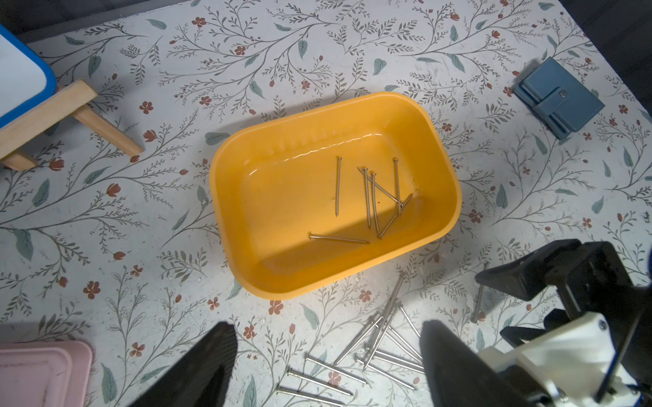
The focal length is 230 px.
From the viewpoint of this photo, the shallow mustard-yellow plastic storage box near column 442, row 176 is 25.1 centimeters away.
The side of the gripper that the shallow mustard-yellow plastic storage box is on is the right.
